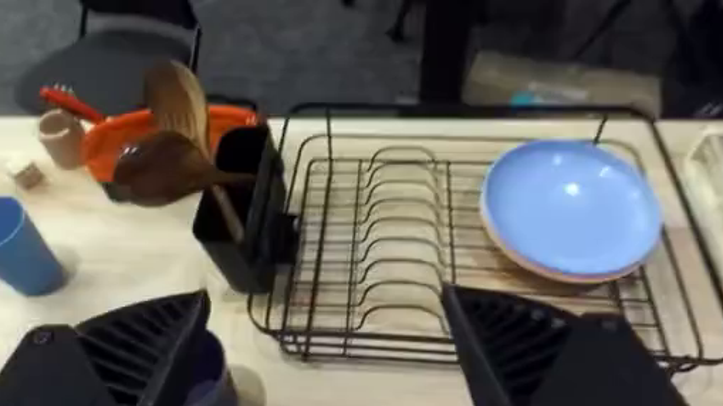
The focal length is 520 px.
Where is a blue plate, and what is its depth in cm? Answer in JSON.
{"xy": [568, 212], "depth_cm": 56.5}
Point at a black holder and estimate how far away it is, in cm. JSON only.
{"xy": [239, 200], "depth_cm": 54.3}
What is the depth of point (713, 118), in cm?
175.7
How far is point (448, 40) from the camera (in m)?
1.652
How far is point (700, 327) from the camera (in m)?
0.509
